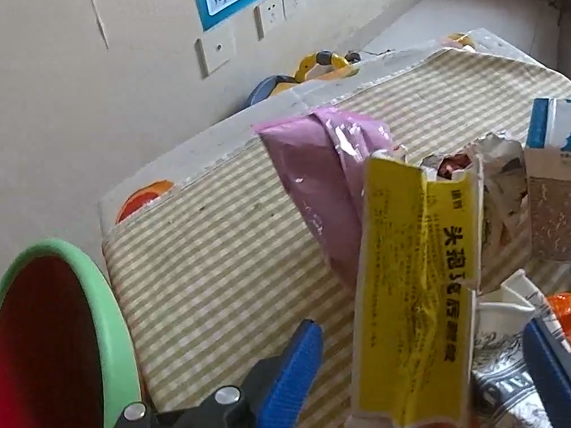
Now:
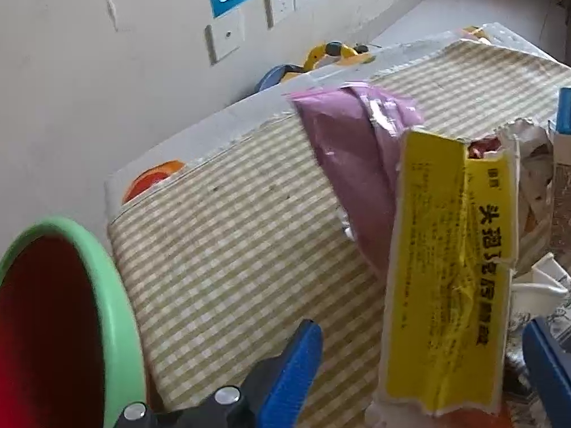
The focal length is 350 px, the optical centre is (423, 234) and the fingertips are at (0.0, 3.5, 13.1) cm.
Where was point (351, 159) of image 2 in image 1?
[318, 185]
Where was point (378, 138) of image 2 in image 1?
[342, 164]
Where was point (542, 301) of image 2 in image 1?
[508, 320]
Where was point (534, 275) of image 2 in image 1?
[504, 293]
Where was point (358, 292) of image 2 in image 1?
[338, 308]
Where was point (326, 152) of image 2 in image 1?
[294, 180]
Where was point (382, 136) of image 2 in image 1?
[346, 163]
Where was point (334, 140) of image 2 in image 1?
[300, 169]
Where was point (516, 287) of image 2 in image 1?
[483, 306]
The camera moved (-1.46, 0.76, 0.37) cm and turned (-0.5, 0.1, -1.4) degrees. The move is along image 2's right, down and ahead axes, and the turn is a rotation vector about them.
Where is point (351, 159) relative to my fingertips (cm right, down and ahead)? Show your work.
Same point in image 1: (318, 185)
Lens distortion: small
Without the rotation = (318, 185) rotated by (0.5, -0.1, 1.4) degrees = (318, 179)
Parallax in x = 318 − 351 = -33 px
Pixels from centre = 318 − 423 = -105 px
Depth = (focal length × move right − pixels from centre × move ahead) ÷ parallax = (350 × (-1.46) − (-105) × 0.37) ÷ (-33) = (-511 − (-38.85)) ÷ (-33) = -472.15 ÷ (-33) = 14.3 cm
Right of the camera = (x − centre x) × depth ÷ focal length = (351 − 423) × 14.3 ÷ 350 = -2.9 cm
Down from the camera = (y − centre y) × depth ÷ focal length = (159 − 234) × 14.3 ÷ 350 = -3.1 cm
From the fingertips = (right, down, depth) − fingertips = (-2.9, -3.1, 14.3) − (0.0, 3.5, 13.1) = (-2.9, -6.6, 1.2) cm
Would the fingertips close on that exact spot? no
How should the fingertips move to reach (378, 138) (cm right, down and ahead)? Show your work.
Same point in image 1: (342, 164)
Lens distortion: small
Without the rotation = (342, 164) rotated by (0.5, -0.1, 1.4) degrees = (343, 159)
Parallax in x = 343 − 378 = -35 px
Pixels from centre = 343 − 423 = -80 px
Depth = (focal length × move right − pixels from centre × move ahead) ÷ parallax = (350 × (-1.46) − (-80) × 0.37) ÷ (-35) = (-511 − (-29.6)) ÷ (-35) = -481.4 ÷ (-35) = 13.8 cm
Right of the camera = (x − centre x) × depth ÷ focal length = (378 − 423) × 13.8 ÷ 350 = -1.8 cm
Down from the camera = (y − centre y) × depth ÷ focal length = (138 − 234) × 13.8 ÷ 350 = -3.8 cm
From the fingertips = (right, down, depth) − fingertips = (-1.8, -3.8, 13.8) − (0.0, 3.5, 13.1) = (-1.8, -7.3, 0.7) cm
Would the fingertips close on that exact spot? no
